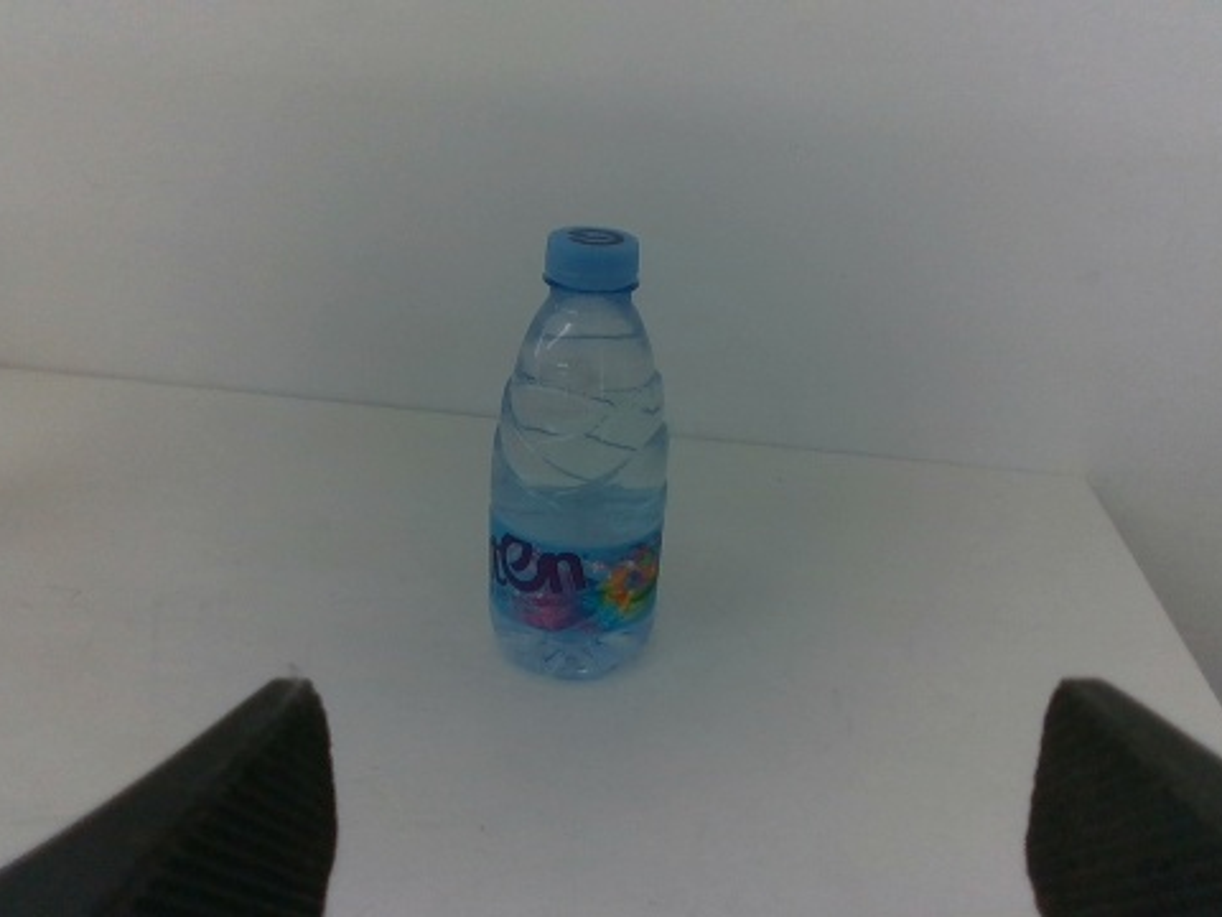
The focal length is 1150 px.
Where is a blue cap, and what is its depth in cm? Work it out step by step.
Position in the image: (591, 255)
Endpoints: (546, 259), (637, 259)
Span in pixels = 637 - 546 = 91 px
Actual span ≈ 3.0 cm
Depth = focal length · actual span / span in pixels = 1150 · 3.0 / 91 = 37.9 cm
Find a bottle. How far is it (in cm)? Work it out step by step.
Position in the image: (581, 436)
Endpoints: (569, 678), (590, 228)
Span in pixels = √((590 - 569)² + (678 - 228)²) = 450 px
Actual span ≈ 16.7 cm
Depth = focal length · actual span / span in pixels = 1150 · 16.7 / 450 = 42.7 cm
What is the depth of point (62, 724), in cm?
39.5
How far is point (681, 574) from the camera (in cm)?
52.6
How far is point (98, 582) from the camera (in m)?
0.473
